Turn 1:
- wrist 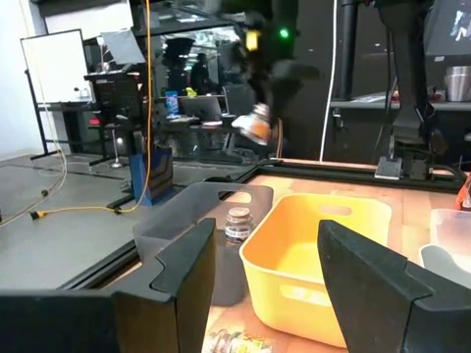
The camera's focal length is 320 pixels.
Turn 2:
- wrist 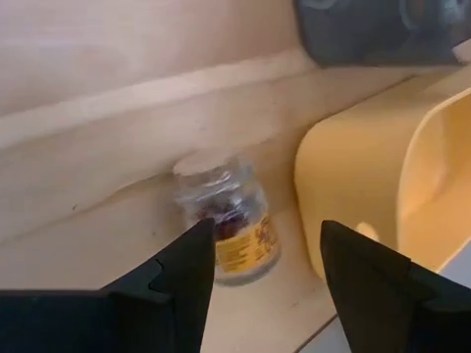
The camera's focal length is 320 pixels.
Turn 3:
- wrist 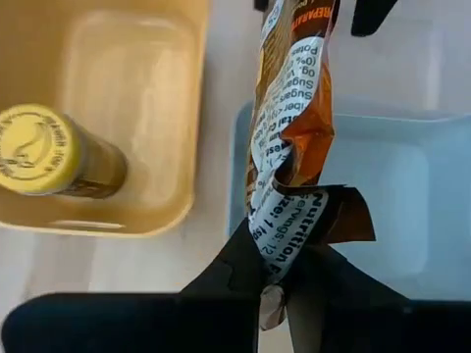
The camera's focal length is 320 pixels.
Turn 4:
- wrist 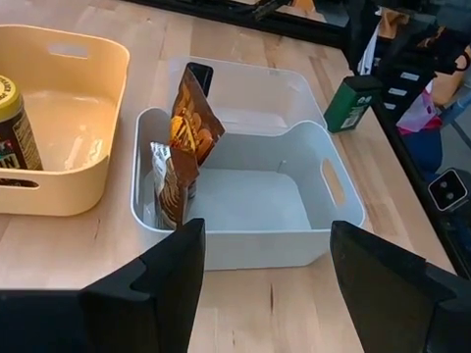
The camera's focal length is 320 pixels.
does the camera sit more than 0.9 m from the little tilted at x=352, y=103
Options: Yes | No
No

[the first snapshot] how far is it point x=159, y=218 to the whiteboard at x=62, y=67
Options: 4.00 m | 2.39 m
4.00 m

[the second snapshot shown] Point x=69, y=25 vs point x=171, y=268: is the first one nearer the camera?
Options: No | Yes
No

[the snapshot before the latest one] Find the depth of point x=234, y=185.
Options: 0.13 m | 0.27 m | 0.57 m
0.27 m

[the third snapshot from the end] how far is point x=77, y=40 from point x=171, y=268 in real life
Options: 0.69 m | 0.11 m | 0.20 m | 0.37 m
0.11 m

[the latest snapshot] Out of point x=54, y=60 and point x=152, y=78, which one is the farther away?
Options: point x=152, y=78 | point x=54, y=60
point x=152, y=78

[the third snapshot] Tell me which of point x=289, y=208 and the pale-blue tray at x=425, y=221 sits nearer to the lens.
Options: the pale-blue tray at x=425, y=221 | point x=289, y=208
point x=289, y=208

